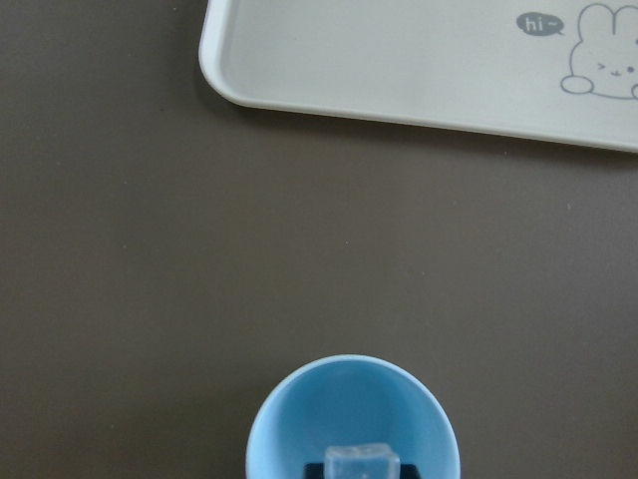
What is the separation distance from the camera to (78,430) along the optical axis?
0.827ft

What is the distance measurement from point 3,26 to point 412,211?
29.0 cm

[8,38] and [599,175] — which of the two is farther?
[8,38]

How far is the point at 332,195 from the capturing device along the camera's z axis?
0.887 feet

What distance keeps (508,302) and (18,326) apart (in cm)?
27.8

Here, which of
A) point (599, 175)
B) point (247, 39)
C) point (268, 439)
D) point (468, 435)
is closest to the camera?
point (268, 439)

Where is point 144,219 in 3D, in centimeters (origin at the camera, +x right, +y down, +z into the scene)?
(-10.4, -1.1, 27.2)

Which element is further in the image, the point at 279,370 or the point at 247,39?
the point at 247,39

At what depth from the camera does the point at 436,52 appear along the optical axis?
283 millimetres

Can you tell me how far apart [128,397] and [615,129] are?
0.318 m

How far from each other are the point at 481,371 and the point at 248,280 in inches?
5.42

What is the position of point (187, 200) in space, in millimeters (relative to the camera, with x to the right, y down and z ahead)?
(-78, -23, 273)

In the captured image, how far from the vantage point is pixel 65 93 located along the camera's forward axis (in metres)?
0.289

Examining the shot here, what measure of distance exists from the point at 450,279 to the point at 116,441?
0.204 m

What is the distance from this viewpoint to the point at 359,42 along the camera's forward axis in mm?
286

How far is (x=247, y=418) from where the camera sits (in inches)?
9.83

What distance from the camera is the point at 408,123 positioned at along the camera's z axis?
0.878ft

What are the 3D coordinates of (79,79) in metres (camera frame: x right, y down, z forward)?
(-0.152, -0.100, 0.291)

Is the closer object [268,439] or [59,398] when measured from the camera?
[268,439]

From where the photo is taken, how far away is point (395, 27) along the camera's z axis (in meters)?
0.287

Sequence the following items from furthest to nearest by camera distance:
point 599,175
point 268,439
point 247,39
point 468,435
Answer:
1. point 247,39
2. point 599,175
3. point 468,435
4. point 268,439

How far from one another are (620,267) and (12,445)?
1.151 feet

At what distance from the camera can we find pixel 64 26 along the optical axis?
0.978 ft
